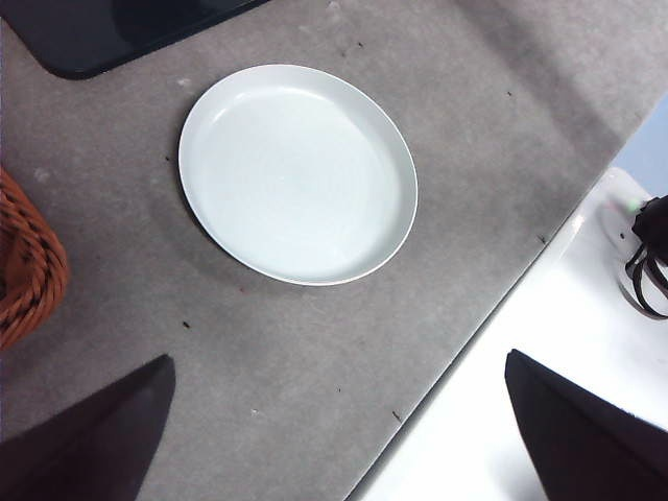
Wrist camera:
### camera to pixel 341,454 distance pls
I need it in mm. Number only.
316

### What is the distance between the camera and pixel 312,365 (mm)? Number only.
329

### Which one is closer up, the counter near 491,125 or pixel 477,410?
pixel 477,410

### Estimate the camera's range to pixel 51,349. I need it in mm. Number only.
280

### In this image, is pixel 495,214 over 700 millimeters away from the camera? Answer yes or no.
No

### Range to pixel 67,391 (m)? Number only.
0.276

